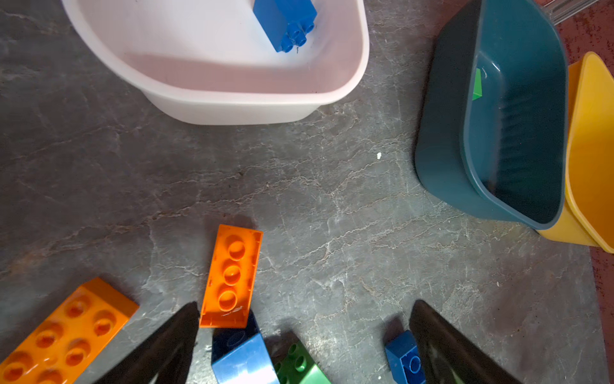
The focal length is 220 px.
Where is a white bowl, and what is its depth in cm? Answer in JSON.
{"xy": [192, 51], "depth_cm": 16.8}
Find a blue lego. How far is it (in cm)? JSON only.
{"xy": [286, 18], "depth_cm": 16.5}
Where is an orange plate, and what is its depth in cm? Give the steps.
Position in the image: (229, 291)
Edge pixels: (208, 275), (254, 283)
Apparent size = sqrt((254 - 208)**2 + (283 - 275)**2) = 47 px
Actual size ~ 3.2 cm
Distance = focal length * actual size / apparent size = 220 * 3.2 / 47 = 15.0 cm
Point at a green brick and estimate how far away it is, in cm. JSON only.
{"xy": [297, 370], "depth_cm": 15.2}
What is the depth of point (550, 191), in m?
0.239
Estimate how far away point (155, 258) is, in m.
0.150
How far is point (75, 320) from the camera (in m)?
0.117
